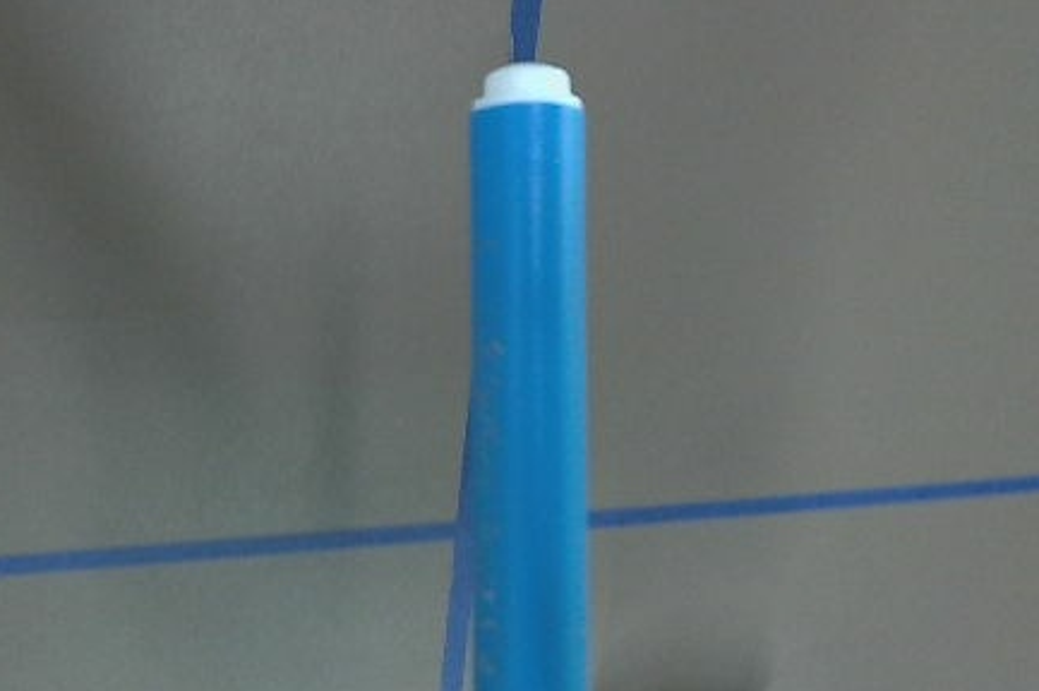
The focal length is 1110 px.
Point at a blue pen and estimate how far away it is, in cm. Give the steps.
Pixel: (524, 123)
Endpoints: (470, 420), (583, 419)
Size in pixels = √((583 - 470)² + (420 - 419)²) = 113 px
True size ≈ 1.4 cm
Distance from the camera = focal length · true size / size in pixels = 1110 · 1.4 / 113 = 13.8 cm
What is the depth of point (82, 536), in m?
0.422
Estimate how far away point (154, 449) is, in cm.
41.0
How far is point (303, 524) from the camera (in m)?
0.439
